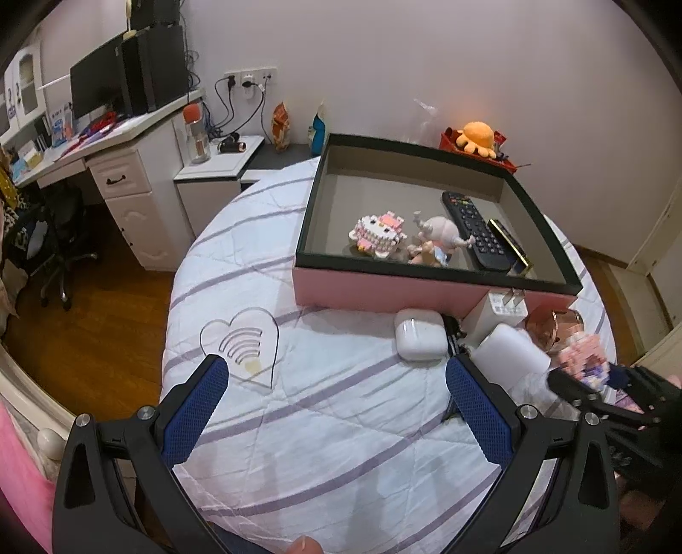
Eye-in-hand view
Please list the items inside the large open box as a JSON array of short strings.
["pink and white block figure", "grey elephant-like figurine", "remote control", "slim black and yellow object"]

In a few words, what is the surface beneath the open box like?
White quilted fabric with stripes

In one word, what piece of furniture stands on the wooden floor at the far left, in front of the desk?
Chair

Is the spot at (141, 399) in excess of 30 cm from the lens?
yes

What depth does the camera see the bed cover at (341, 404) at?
16.6 cm.

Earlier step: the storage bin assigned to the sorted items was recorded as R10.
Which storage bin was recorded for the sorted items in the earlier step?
Bin R10

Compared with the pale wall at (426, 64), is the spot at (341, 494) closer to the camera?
yes

